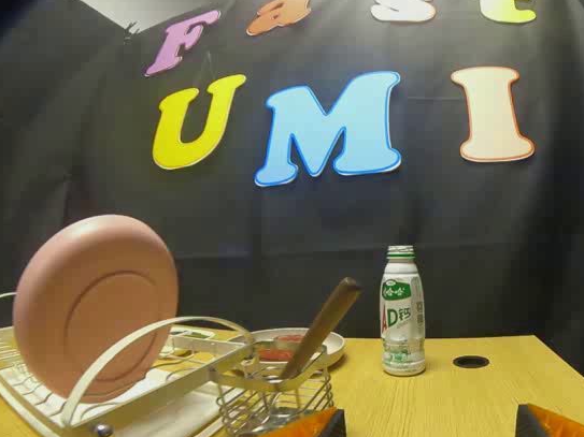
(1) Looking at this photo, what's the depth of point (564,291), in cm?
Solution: Roughly 52.7 cm from the viewpoint.
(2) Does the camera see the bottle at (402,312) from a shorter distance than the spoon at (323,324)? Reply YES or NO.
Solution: NO
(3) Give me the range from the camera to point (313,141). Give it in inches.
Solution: That's 32.9 in.
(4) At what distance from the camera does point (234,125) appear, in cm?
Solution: Somewhere near 95.1 cm.
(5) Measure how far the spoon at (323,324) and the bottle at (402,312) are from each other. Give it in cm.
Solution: Estimated: 21.3 cm.
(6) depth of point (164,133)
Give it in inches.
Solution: About 41.6 in.
